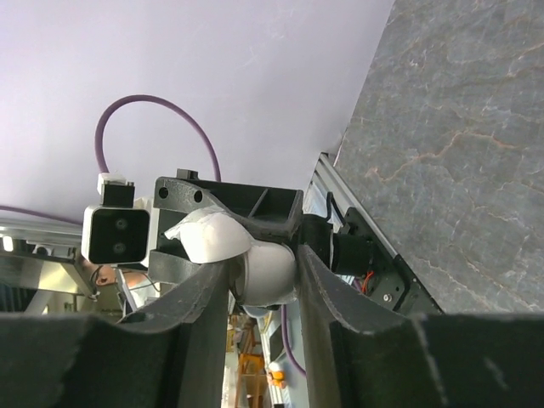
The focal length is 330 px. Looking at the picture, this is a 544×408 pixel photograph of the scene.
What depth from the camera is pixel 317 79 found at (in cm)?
67.5

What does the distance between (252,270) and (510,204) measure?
0.967 ft

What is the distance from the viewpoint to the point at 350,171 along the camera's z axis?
617mm

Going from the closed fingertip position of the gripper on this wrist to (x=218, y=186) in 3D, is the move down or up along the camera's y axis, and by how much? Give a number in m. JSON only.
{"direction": "up", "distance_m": 0.033}

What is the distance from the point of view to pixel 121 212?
0.803 feet

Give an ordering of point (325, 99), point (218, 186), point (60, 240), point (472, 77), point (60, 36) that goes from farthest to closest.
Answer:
point (60, 240) → point (325, 99) → point (60, 36) → point (472, 77) → point (218, 186)

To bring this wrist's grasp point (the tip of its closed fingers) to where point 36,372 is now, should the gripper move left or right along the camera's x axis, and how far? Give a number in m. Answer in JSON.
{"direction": "left", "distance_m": 0.020}

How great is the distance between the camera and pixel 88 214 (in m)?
0.239

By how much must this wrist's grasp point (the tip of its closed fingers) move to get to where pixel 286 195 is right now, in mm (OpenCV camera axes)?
(12, -27, 76)

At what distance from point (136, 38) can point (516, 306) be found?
667 mm

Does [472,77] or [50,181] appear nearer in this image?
[472,77]

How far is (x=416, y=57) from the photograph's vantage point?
0.477m

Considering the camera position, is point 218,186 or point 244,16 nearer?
point 218,186

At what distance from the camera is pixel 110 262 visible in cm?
24.2

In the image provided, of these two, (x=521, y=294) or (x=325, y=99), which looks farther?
(x=325, y=99)

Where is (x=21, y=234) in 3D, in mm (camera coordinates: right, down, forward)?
(-547, 65, 722)

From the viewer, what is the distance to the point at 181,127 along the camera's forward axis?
0.685 meters

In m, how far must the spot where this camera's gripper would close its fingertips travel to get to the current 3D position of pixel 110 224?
0.147

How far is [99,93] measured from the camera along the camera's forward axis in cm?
62.3

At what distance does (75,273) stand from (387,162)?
717mm

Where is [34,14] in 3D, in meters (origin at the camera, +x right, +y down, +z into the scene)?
(-0.390, -0.313, 0.543)

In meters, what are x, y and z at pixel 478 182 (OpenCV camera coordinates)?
(0.219, -0.024, 0.346)

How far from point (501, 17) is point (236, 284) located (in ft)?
1.332

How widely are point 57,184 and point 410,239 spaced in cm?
70.0

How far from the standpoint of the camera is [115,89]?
625mm

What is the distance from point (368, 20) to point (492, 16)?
313 millimetres

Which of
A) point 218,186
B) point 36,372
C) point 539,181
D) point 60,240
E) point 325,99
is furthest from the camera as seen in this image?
point 60,240
